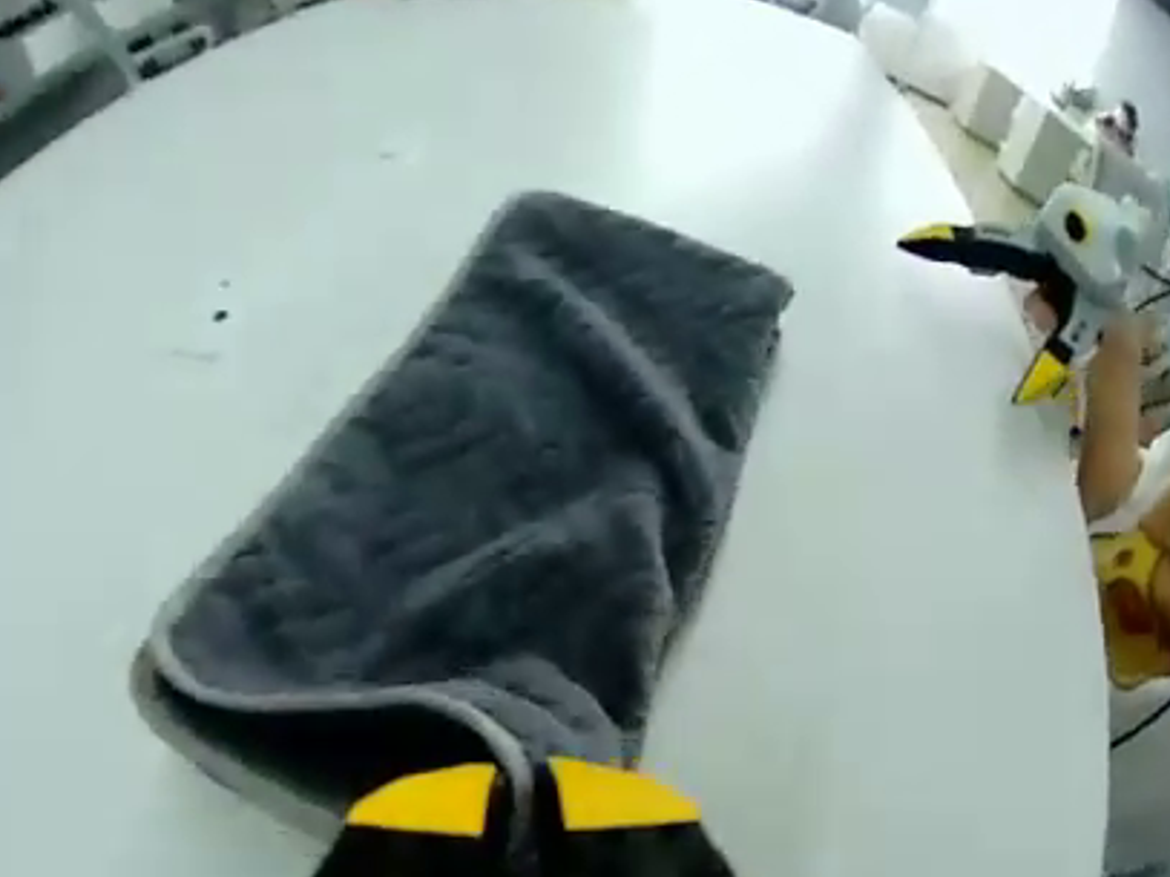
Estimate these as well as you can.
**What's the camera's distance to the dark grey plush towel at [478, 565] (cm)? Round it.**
21 cm.

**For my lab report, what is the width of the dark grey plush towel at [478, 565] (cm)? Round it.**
16 cm.

